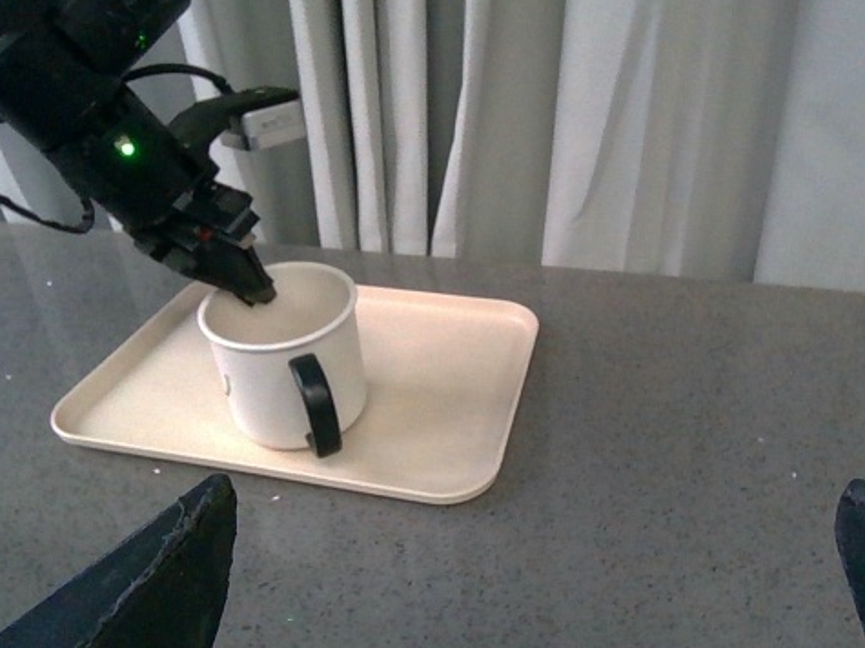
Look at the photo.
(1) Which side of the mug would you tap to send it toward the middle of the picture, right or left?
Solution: left
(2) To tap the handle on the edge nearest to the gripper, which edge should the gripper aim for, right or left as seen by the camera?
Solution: right
